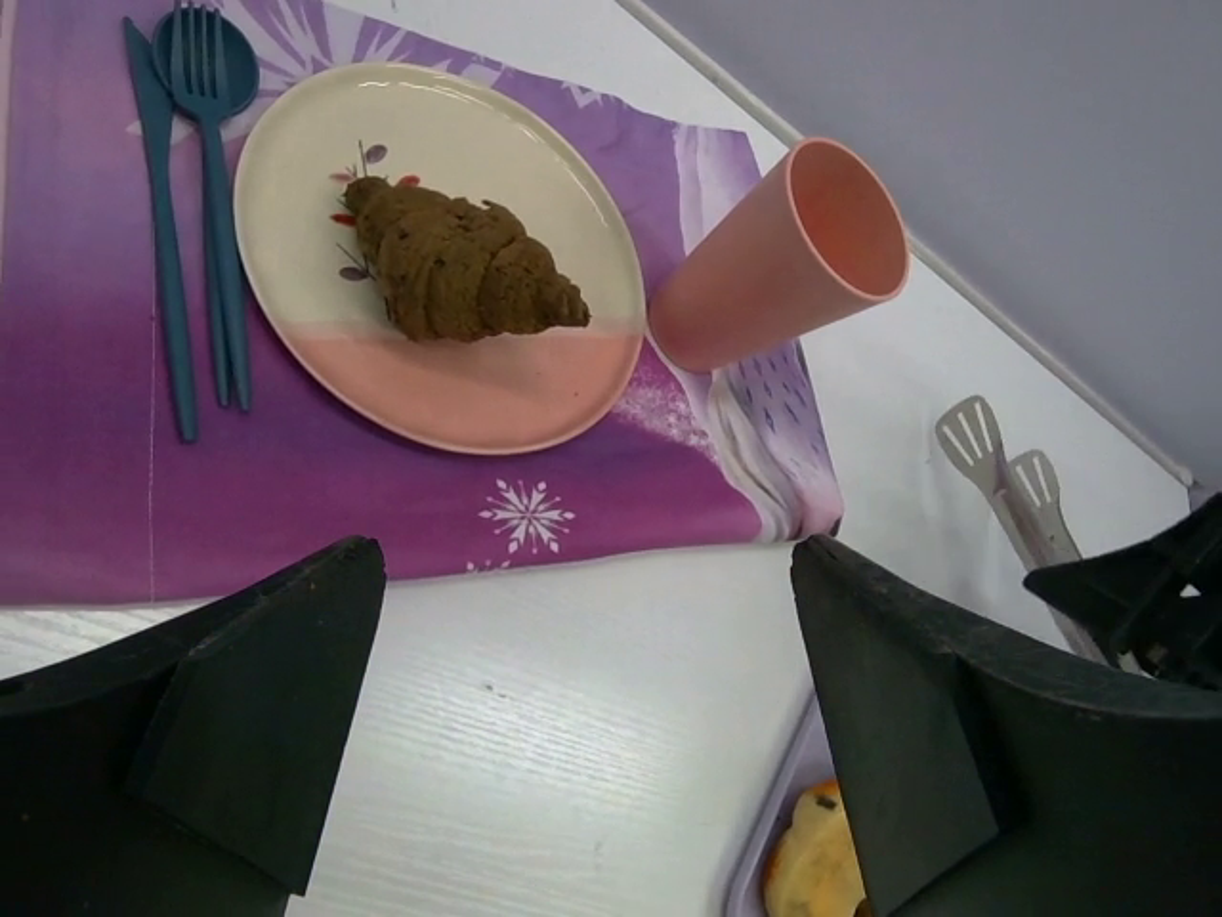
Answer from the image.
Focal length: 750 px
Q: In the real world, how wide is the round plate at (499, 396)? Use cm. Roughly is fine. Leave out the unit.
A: 21
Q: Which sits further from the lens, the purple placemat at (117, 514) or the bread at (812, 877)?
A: bread
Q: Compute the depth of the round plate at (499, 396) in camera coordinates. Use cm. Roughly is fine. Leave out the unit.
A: 36
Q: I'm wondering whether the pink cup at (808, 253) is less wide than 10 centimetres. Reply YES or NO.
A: YES
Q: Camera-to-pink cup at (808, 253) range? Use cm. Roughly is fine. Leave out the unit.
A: 33
